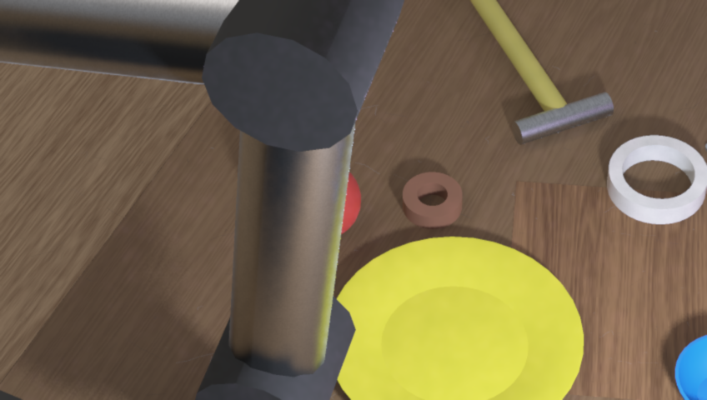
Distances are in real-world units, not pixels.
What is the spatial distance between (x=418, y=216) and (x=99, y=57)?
0.66 m

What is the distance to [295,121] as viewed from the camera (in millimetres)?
1184

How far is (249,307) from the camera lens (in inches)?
55.20

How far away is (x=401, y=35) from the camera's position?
2036 mm

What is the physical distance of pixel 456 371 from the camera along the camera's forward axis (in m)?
1.72

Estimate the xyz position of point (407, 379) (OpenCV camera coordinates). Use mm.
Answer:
(52, 174, 1717)

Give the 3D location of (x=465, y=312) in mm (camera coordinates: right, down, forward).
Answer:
(112, 113, 1768)

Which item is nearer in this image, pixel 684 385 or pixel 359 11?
pixel 359 11

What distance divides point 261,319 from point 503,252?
458mm

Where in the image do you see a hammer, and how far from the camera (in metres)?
(539, 83), 1.946 metres

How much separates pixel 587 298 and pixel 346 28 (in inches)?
27.72

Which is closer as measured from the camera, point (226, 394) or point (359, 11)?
point (359, 11)

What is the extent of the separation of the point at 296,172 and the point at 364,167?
65.2cm

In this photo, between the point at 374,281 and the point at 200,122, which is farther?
the point at 200,122

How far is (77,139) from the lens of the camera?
3.03 m

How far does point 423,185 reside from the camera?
6.104ft

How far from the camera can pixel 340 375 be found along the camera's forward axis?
170.5cm

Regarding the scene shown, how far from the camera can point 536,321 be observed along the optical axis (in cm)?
175.3
